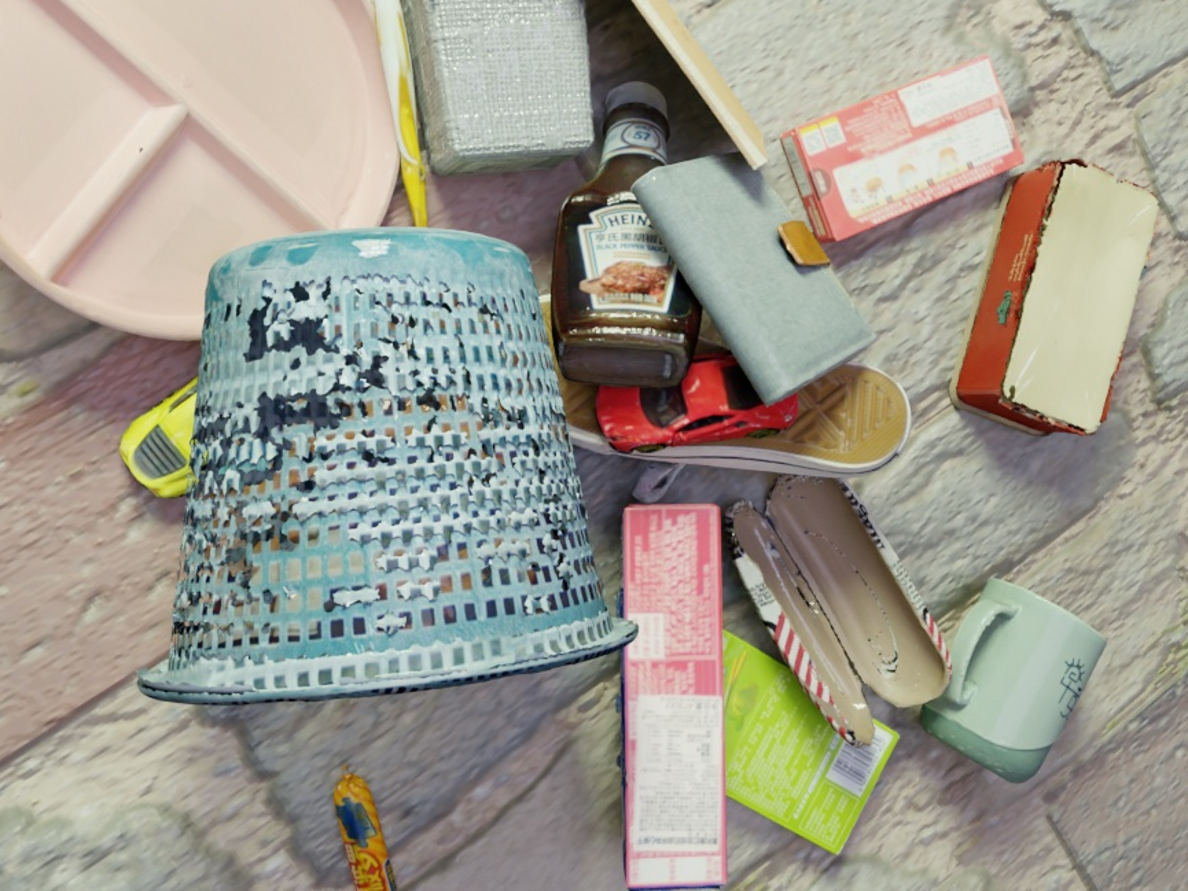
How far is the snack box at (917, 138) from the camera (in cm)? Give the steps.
Edges: (798, 192), (1008, 109)
Physical size ≈ 14.4 cm
Size in pixels = √((1008 − 798)² + (192 − 109)²) = 226 px
Focal length ≈ 1260 px
Depth = focal length × physical size ÷ size in pixels = 1260 × 14.4 ÷ 226 = 80.3 cm
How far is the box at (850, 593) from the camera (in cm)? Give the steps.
Edges: (784, 475), (917, 706)
Physical size ≈ 15.9 cm
Size in pixels = √((917 − 784)² + (706 − 475)²) = 267 px
Depth = focal length × physical size ÷ size in pixels = 1260 × 15.9 ÷ 267 = 75.0 cm
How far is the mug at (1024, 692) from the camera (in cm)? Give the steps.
Edges: (1050, 600), (968, 757)
Physical size ≈ 11.0 cm
Size in pixels = √((1050 − 968)² + (757 − 600)²) = 177 px
Depth = focal length × physical size ÷ size in pixels = 1260 × 11.0 ÷ 177 = 78.3 cm
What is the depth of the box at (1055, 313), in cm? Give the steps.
Edges: (1096, 166), (1020, 429)
Physical size ≈ 17.7 cm
Size in pixels = √((1096 − 1020)² + (429 − 166)²) = 274 px
Depth = focal length × physical size ÷ size in pixels = 1260 × 17.7 ÷ 274 = 81.4 cm
